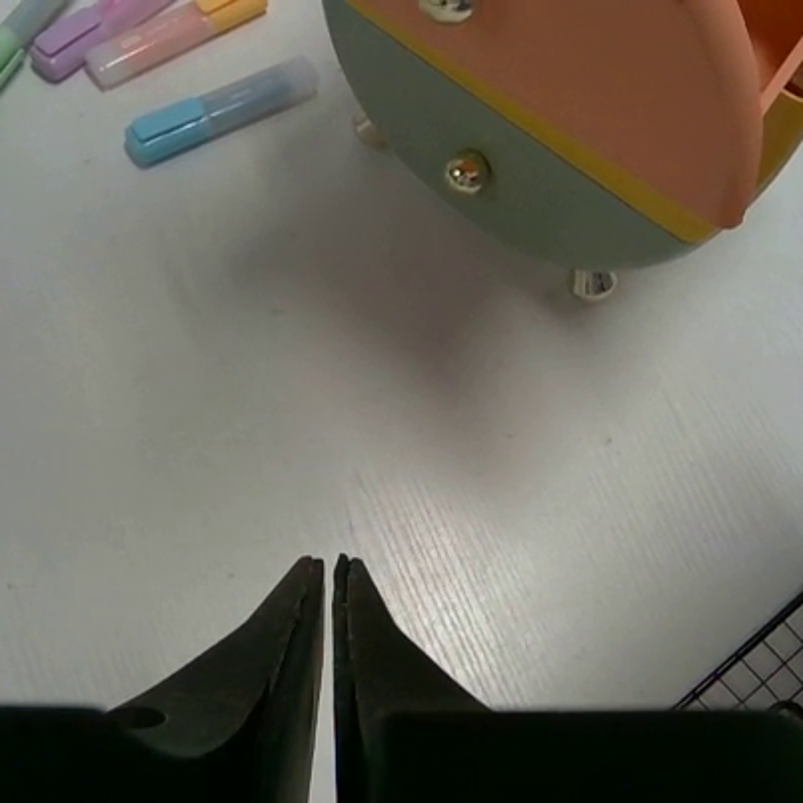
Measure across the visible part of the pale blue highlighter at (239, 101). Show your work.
Real size ≈ 12.3 cm
Edge pixels: (126, 150), (313, 70)
Apparent size = √((313 - 126)² + (150 - 70)²) = 203 px
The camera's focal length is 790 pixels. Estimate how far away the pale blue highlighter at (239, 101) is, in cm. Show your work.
Distance from the camera = focal length · real size / apparent size = 790 · 12.3 / 203 = 47.9 cm
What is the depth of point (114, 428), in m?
0.39
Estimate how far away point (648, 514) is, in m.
0.40
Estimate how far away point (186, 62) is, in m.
0.47
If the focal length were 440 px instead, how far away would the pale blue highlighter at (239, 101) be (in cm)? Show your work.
Distance from the camera = focal length · real size / apparent size = 440 · 12.3 / 203 = 26.7 cm
